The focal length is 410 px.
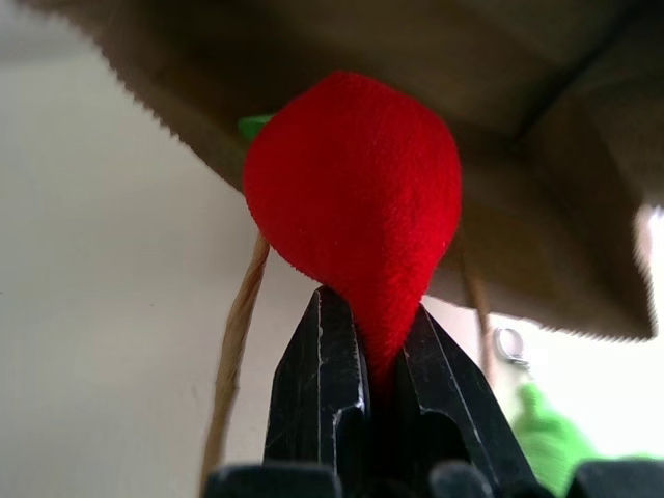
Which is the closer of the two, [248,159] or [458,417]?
[458,417]

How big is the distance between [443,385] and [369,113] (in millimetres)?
53

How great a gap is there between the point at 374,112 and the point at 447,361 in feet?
0.163

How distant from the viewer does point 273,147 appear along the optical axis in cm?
8.9

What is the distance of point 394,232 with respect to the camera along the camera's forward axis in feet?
0.241

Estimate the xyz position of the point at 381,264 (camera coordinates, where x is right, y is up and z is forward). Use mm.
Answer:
(9, -3, 71)

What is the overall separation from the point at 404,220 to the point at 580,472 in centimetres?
4.5

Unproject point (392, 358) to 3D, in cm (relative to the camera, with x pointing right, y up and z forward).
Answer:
(1.0, -1.8, 6.7)

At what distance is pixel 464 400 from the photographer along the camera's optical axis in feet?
0.197

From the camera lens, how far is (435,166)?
82mm

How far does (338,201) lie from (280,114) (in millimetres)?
29

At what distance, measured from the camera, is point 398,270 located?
0.071 metres

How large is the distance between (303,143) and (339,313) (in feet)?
0.118

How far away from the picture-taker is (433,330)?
0.228ft

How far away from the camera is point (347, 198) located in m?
0.077

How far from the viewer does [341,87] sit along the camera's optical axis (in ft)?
0.284

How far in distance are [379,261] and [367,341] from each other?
14 millimetres

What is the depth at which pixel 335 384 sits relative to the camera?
6.0cm

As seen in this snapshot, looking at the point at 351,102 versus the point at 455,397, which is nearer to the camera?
the point at 455,397

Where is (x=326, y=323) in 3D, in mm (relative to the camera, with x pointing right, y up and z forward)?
(0, -13, 70)
